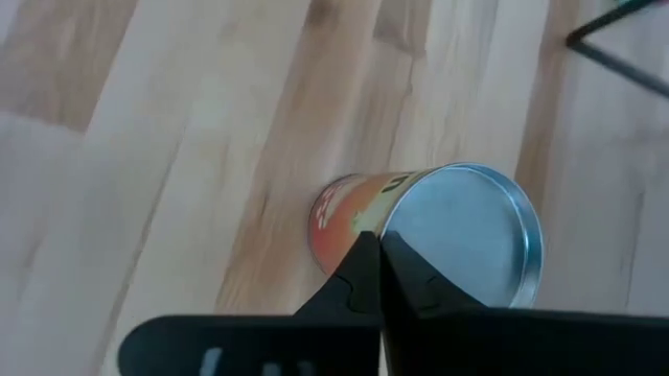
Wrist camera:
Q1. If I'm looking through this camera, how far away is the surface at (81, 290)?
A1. 16.3 centimeters

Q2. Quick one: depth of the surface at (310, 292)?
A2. 19.5 centimeters

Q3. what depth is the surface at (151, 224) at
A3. 17.4 centimeters

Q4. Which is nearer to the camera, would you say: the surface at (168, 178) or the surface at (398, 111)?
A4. the surface at (168, 178)

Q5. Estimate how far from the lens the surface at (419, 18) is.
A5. 22.8 centimeters

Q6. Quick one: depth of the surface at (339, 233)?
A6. 14.6 centimeters

